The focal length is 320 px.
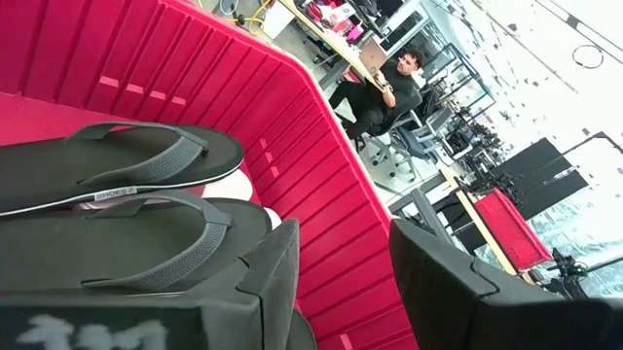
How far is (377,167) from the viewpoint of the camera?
373.2 cm

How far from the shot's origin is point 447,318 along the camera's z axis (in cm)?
6.8

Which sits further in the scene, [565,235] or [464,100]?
[464,100]

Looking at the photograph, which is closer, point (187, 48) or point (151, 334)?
point (151, 334)

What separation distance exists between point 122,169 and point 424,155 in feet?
12.575

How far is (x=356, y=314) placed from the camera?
1.347ft

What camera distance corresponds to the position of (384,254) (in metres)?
0.396

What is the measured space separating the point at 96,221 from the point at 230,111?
0.287 m

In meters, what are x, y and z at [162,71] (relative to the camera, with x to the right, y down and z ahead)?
(-0.212, -0.148, 0.436)

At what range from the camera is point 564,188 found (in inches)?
135.12

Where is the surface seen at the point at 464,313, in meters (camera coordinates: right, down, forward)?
(0.030, 0.027, 0.061)

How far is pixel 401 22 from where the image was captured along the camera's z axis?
14.733 ft

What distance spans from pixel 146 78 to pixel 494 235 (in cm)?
246.2

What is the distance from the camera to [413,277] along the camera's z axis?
8.5 centimetres

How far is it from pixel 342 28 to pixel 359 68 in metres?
0.443

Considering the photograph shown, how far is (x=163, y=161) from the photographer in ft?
1.071

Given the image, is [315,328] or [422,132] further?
[422,132]
